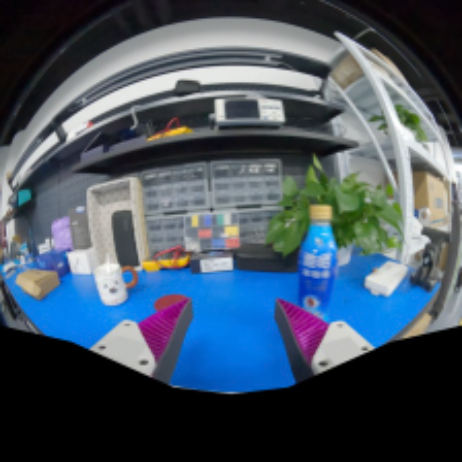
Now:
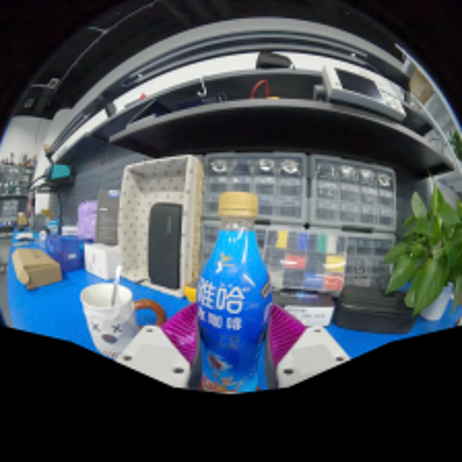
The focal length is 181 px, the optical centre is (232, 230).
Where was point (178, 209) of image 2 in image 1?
[129, 213]
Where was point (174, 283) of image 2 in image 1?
[134, 262]
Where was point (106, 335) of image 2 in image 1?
[111, 288]
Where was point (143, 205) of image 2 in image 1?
[103, 214]
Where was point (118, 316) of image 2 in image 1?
[115, 276]
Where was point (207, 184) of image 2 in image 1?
[144, 192]
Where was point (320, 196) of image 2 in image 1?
[218, 189]
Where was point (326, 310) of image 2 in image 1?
[227, 259]
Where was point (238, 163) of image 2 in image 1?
[162, 176]
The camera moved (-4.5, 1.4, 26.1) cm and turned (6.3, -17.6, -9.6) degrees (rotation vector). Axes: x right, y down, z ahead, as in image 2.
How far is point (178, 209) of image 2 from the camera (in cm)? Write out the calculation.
Match in image 1: (129, 213)
Lens distortion: too large to triangulate
Depth by eye ≈ 41.1 cm
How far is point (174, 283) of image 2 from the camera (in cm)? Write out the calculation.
Match in image 1: (134, 262)
Lens distortion: too large to triangulate
Depth by eye ≈ 42.9 cm
